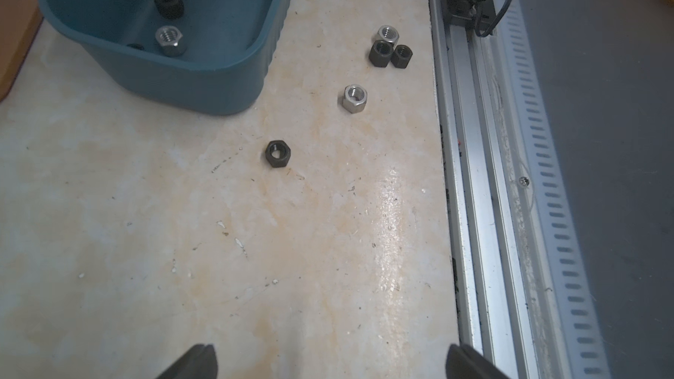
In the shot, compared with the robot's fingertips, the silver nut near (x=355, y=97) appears higher.
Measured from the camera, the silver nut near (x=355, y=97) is 26.2 cm away.
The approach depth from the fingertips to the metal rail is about 15.8 cm.
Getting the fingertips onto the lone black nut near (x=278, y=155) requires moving 4.1 cm left, 2.4 cm up and 16.5 cm forward.
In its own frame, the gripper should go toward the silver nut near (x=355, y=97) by 3.3 cm right and 6.7 cm up.
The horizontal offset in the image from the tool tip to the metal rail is 14.5 cm right.
